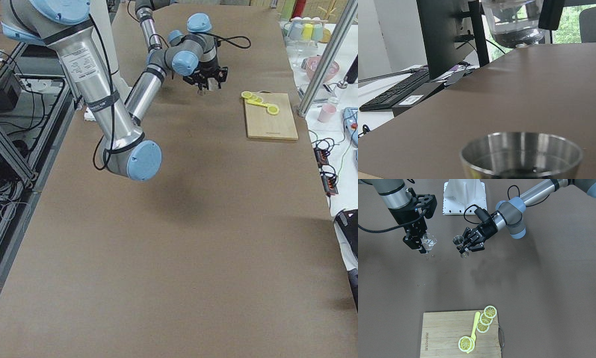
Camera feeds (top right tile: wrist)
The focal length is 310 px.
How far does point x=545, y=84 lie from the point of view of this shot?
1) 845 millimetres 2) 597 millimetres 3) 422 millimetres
1) 845 millimetres
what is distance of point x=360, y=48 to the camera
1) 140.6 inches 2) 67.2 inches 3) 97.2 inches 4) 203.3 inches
3) 97.2 inches
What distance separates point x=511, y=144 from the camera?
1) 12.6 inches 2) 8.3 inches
2) 8.3 inches
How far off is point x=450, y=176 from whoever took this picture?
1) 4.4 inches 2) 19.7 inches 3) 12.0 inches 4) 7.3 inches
2) 19.7 inches
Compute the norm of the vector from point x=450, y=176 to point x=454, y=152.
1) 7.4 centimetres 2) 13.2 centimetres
1) 7.4 centimetres
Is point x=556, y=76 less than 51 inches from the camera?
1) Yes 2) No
1) Yes
